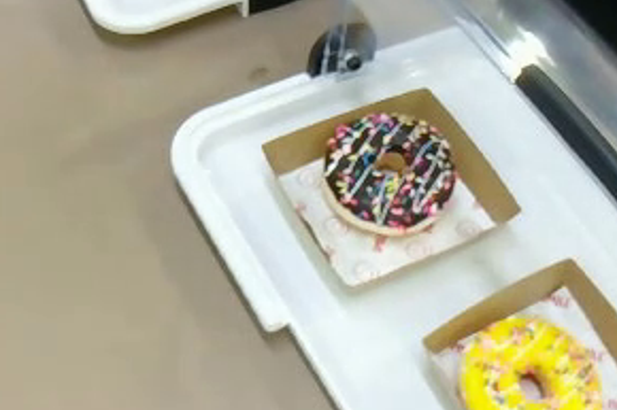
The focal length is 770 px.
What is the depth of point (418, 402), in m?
0.476
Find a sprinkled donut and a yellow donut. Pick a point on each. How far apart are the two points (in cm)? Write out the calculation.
Sprinkled donut: pixel (390, 181), depth ≈ 52.4 cm
Yellow donut: pixel (518, 349), depth ≈ 46.7 cm
Difference across the image ≈ 13.4 cm
Depth difference = 52.4 − 46.7 = 5.7 cm
Distance = √(difference across the image² + depth difference²) = √(13.4² + 5.7²) = 14.6 cm
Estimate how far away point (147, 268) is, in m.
0.509
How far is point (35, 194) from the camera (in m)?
0.528
